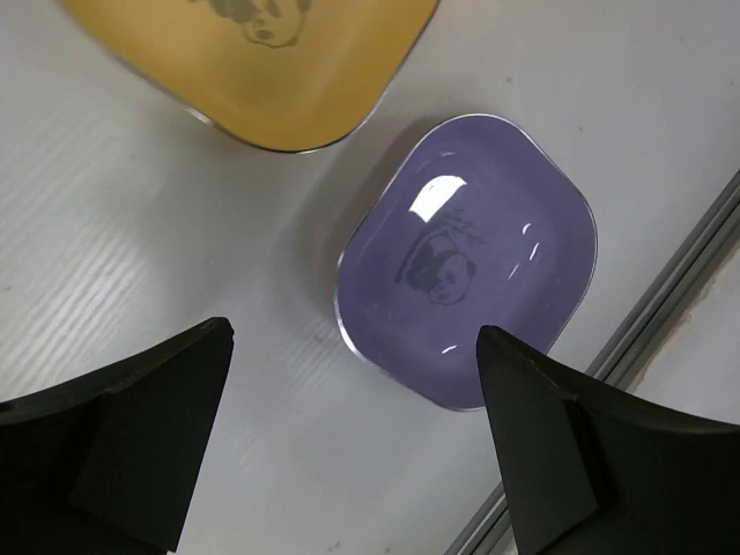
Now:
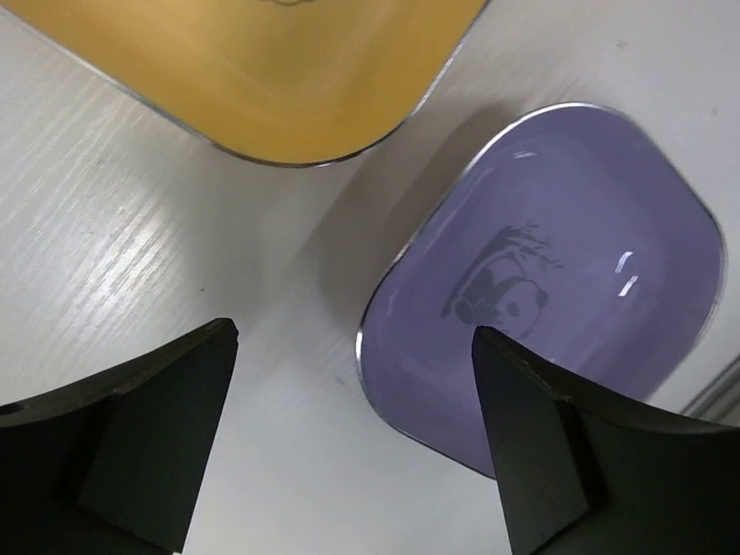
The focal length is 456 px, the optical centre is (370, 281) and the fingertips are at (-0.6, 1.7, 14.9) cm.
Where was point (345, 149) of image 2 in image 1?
[322, 141]
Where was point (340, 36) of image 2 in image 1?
[313, 68]
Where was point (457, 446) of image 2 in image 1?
[426, 383]
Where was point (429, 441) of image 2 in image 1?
[403, 379]
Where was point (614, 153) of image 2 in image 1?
[511, 152]
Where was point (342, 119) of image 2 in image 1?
[316, 125]
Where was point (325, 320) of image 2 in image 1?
[301, 289]
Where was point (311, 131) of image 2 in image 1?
[294, 133]
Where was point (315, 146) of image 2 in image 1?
[300, 140]
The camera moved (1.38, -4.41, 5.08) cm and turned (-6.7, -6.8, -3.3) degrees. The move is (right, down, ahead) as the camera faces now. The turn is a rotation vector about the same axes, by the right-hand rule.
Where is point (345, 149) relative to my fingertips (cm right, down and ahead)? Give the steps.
In image 1: (322, 141)
Lens distortion: small
Corrected for the turn = (322, 141) rotated by (6.7, 6.8, 3.3) degrees = (385, 80)
Shift in y = 80 - 149 = -69 px
Pixels from centre = 80 - 281 = -201 px
Depth = (focal length * move down - pixels from centre * move ahead) / shift = (456 * (-4.41) - (-201) * 5.08) / (-69) = (-2010.96 - (-1021.08)) / (-69) = -989.88 / (-69) = 14.3 cm
Right of the camera = (x - centre x) * depth / focal length = (345 - 370) * 14.3 / 456 = -0.8 cm
Down from the camera = (y - centre y) * depth / focal length = (149 - 281) * 14.3 / 456 = -4.1 cm
Offset = (right, down, depth) - fingertips = (-0.8, -4.1, 14.3) - (-0.6, 1.7, 14.9) = (-0.2, -5.8, -0.6) cm
If I closed now, would that point be between the fingertips? no
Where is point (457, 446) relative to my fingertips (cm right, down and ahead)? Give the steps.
In image 1: (426, 383)
Lens distortion: small
Corrected for the turn = (426, 383) rotated by (6.7, 6.8, 3.3) degrees = (476, 334)
Shift in y = 334 - 446 = -112 px
Pixels from centre = 334 - 281 = 53 px
Depth = (focal length * move down - pixels from centre * move ahead) / shift = (456 * (-4.41) - 53 * 5.08) / (-112) = (-2010.96 - 269.24) / (-112) = -2280.2 / (-112) = 20.4 cm
Right of the camera = (x - centre x) * depth / focal length = (457 - 370) * 20.4 / 456 = 3.9 cm
Down from the camera = (y - centre y) * depth / focal length = (446 - 281) * 20.4 / 456 = 7.4 cm
Offset = (right, down, depth) - fingertips = (3.9, 7.4, 20.4) - (-0.6, 1.7, 14.9) = (4.5, 5.7, 5.5) cm
If I closed now, would that point be between the fingertips? no
